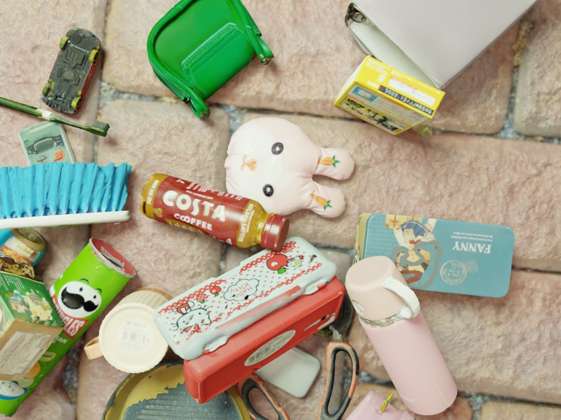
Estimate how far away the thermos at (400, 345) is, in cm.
59.6
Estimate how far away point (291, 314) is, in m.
0.634
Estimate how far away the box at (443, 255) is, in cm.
63.9
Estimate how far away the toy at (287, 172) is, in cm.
65.2
